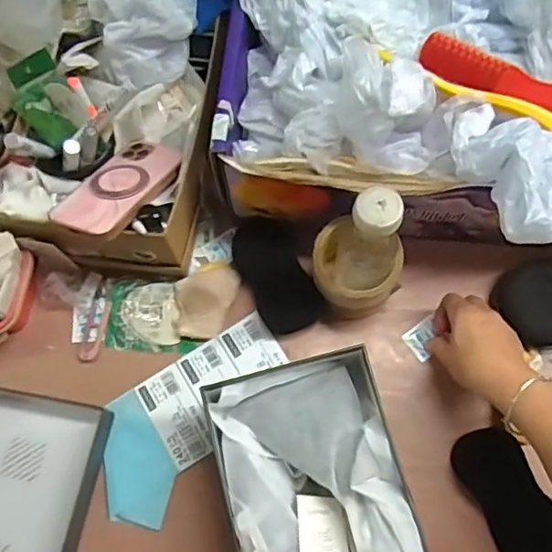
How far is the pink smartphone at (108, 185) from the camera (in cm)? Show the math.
Edge pixels: (75, 231), (167, 147)
Real span across the line of sight: about 12.5 cm
Apparent span = sqrt((167 - 75)^2 + (231 - 147)^2) = 125 px
Focal length: about 570 px
Distance from the camera = focal length * real span / apparent span = 570 * 12.5 / 125 = 57.0 cm
